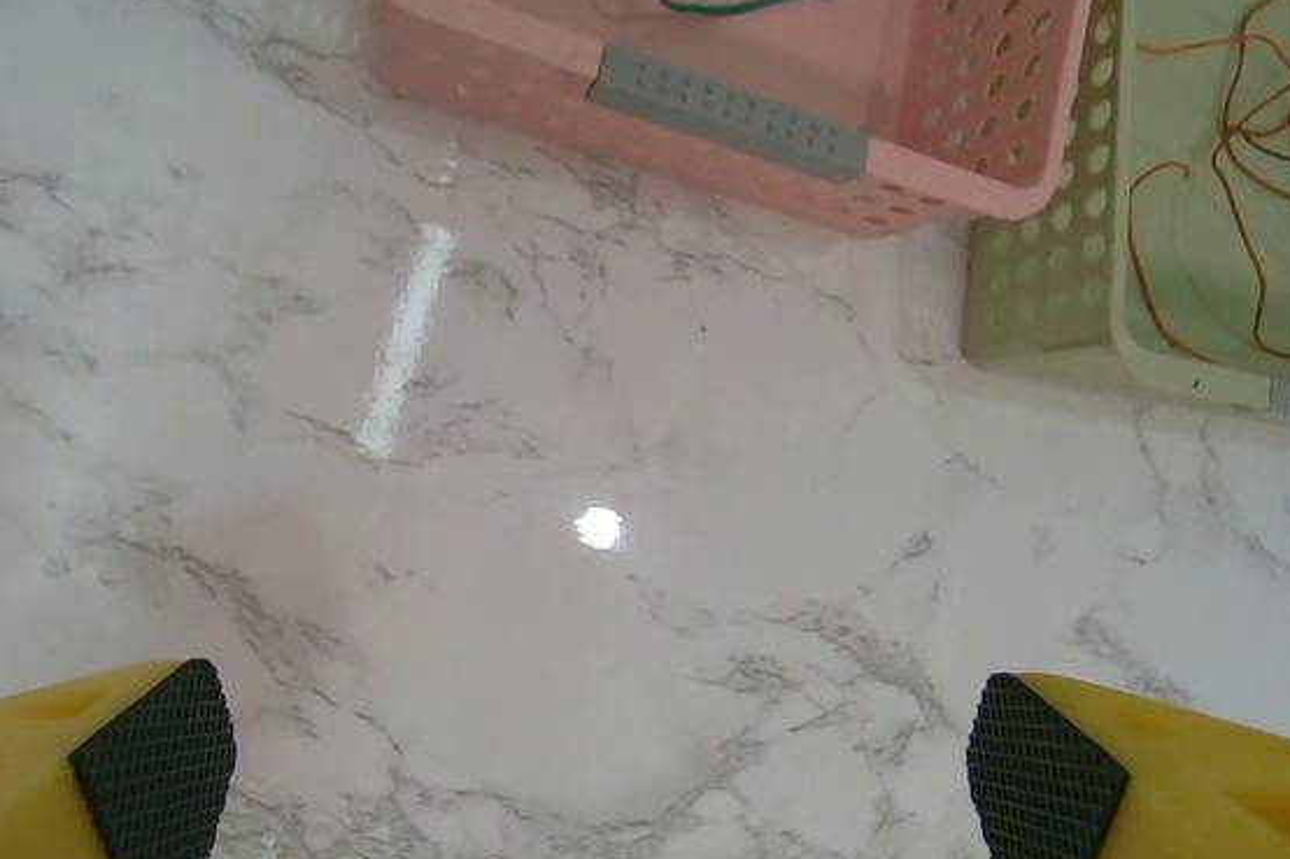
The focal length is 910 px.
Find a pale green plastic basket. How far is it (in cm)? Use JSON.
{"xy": [1053, 310], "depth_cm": 30.2}
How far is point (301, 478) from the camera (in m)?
0.286
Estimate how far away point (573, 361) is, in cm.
31.2
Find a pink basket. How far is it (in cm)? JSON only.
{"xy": [899, 101], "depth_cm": 34.9}
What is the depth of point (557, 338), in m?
0.311
